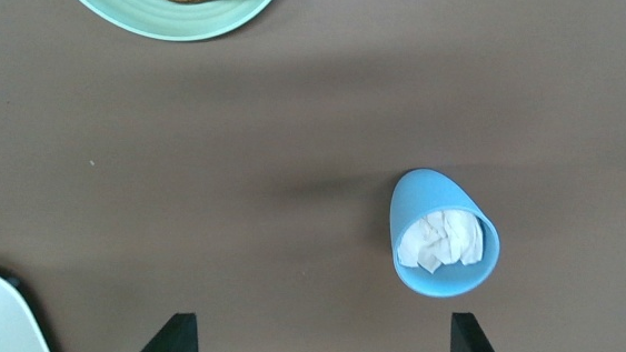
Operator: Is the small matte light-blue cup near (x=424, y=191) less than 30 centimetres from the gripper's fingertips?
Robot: yes
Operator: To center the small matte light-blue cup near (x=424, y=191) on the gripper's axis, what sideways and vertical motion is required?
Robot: 6.7 centimetres right, 2.2 centimetres up
